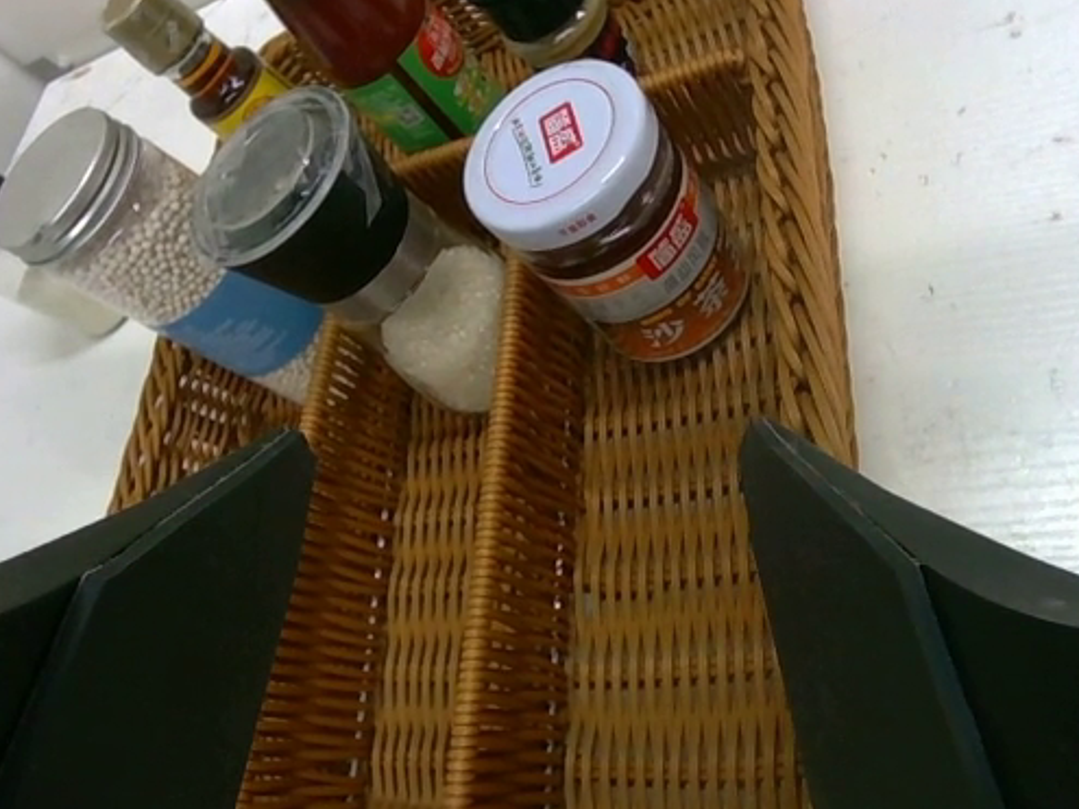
Does the red-white-capped jar have a width larger than 8 cm? -> nope
From the camera, how far is the red-white-capped jar (centimeters)? -> Looking through the camera, the red-white-capped jar is about 23.9 cm away.
Depth estimate for the brown wicker tray, please. [centimeters] -> The camera sees the brown wicker tray at a depth of 26.1 cm.
Give an estimate of the overall length of the red-white-capped jar. [centimeters] -> The estimated length of the red-white-capped jar is 10.5 cm.
If you measured straight from the red-white-capped jar at (576, 177) to the brown wicker tray at (528, 646) with a ruler, what would you get (centimeters)? -> The actual distance between the red-white-capped jar at (576, 177) and the brown wicker tray at (528, 646) is close to 14.1 cm.
